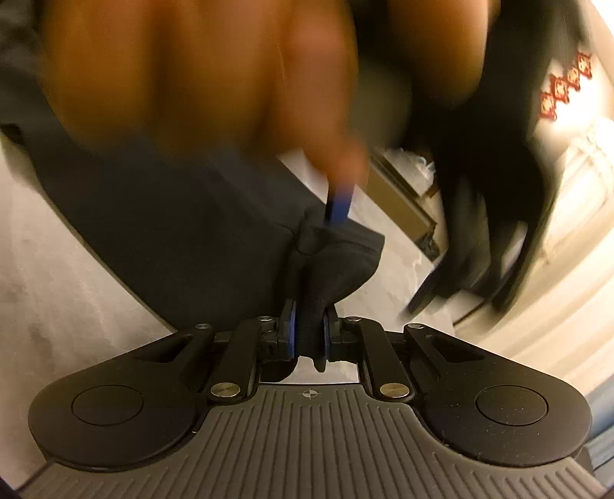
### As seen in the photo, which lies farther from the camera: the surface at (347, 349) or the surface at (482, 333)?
I'd go with the surface at (482, 333).

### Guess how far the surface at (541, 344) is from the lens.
Roughly 1.07 meters from the viewpoint.

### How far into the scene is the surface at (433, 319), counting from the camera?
That's 0.37 meters.

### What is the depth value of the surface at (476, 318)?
Approximately 1.57 meters.

